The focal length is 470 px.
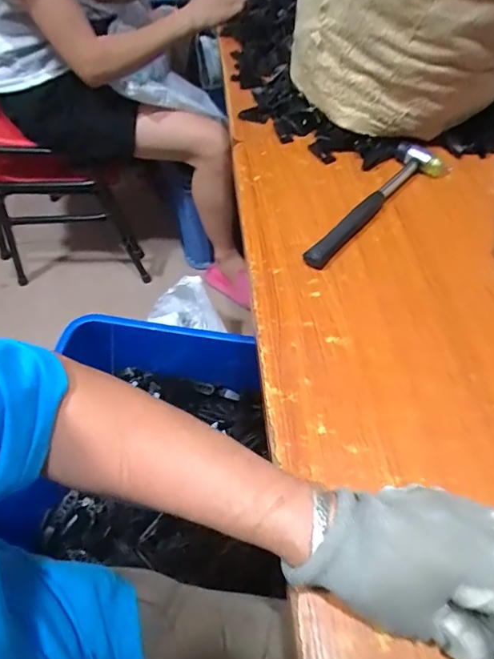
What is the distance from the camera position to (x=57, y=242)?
1.364 metres

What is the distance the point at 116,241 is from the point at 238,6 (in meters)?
0.668

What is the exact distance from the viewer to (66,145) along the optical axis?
99.4 cm

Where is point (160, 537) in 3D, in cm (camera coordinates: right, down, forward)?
(-13.2, 31.8, 71.7)

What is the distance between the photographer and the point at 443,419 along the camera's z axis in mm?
388

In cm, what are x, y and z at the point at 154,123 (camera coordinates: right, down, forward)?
(-19.2, -42.6, 96.5)

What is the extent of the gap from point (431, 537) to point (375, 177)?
449 mm

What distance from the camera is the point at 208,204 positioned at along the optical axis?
3.782ft

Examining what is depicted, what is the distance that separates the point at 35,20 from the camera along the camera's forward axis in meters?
0.906

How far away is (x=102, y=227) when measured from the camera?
1.264m

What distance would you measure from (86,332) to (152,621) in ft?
1.828

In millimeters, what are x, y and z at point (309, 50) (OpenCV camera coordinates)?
(75, -335, 558)

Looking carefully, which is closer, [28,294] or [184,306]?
[184,306]

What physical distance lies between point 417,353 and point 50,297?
1156mm

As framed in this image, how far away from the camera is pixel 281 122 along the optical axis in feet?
2.119

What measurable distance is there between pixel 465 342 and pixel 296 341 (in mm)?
155

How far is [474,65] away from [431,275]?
0.247 meters

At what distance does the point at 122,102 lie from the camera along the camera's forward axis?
0.899 metres

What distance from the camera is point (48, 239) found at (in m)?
1.352

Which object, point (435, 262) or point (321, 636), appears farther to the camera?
point (435, 262)

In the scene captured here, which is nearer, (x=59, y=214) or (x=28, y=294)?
(x=59, y=214)

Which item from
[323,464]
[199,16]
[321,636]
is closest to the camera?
[321,636]

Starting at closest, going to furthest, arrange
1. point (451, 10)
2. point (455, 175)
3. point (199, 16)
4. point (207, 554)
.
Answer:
1. point (451, 10)
2. point (455, 175)
3. point (207, 554)
4. point (199, 16)
